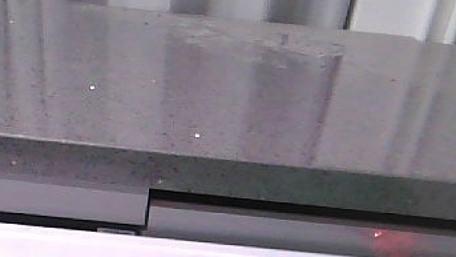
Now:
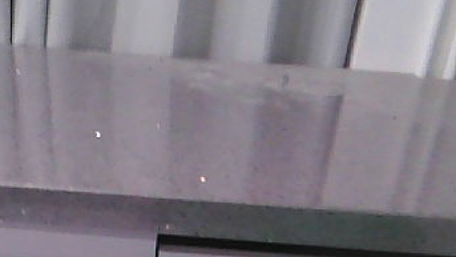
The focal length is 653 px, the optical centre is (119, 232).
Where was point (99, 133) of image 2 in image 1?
[93, 86]
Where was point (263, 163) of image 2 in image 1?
[258, 120]
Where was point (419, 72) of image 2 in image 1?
[419, 36]
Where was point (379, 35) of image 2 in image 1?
out of view
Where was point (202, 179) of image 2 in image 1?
[197, 135]
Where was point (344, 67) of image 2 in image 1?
[344, 28]
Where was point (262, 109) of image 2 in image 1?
[259, 68]
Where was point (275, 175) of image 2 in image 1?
[270, 132]
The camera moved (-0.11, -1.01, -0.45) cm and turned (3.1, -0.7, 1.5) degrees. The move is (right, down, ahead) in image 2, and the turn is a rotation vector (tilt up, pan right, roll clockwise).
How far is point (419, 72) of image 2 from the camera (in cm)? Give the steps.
Match in image 1: (419, 36)
Lens distortion: small
Without the rotation = (419, 36) rotated by (-3.1, 0.7, -1.5) degrees = (419, 65)
Parallax in y = 65 − 72 = -7 px, too small to triangulate
Estimated depth ≈ 116.0 cm
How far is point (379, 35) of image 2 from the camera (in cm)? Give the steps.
Match in image 1: out of view, so can't triangulate
Estimated depth ≈ 114.6 cm
